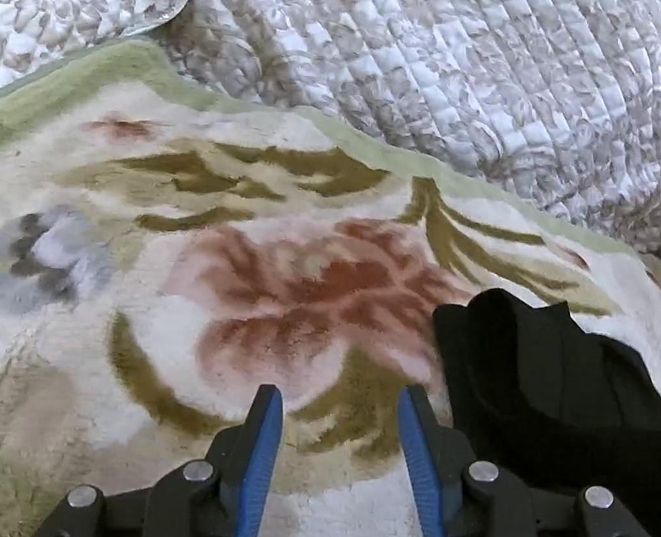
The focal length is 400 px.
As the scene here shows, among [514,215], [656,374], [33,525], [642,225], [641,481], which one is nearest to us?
[33,525]

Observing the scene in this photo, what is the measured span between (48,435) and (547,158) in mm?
580

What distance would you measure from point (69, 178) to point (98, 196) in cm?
3.4

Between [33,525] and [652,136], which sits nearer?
[33,525]

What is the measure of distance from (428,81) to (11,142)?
0.442 metres

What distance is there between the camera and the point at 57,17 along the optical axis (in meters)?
0.237

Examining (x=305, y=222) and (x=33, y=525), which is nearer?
(x=33, y=525)

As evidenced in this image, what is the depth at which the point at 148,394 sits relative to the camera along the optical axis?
15.6 cm

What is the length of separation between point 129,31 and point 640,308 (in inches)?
26.50

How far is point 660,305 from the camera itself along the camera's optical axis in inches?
14.44

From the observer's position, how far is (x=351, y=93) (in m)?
0.454

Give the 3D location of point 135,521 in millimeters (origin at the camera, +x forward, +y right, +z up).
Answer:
(61, -40, -51)

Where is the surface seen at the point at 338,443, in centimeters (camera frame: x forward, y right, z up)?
(17.0, 0.4, -8.1)

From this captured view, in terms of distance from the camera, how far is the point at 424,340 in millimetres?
233

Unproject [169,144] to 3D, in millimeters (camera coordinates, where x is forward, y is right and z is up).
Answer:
(271, -120, 94)

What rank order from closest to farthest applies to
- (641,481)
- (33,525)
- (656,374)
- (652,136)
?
(33,525) → (641,481) → (656,374) → (652,136)

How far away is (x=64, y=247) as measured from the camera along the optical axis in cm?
17.7

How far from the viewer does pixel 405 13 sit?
0.413 m

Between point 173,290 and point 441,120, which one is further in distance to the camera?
point 441,120

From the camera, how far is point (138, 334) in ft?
0.562

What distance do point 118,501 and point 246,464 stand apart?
0.031m

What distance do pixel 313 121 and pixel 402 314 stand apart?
0.240 meters

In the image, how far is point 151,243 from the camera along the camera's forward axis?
207 millimetres
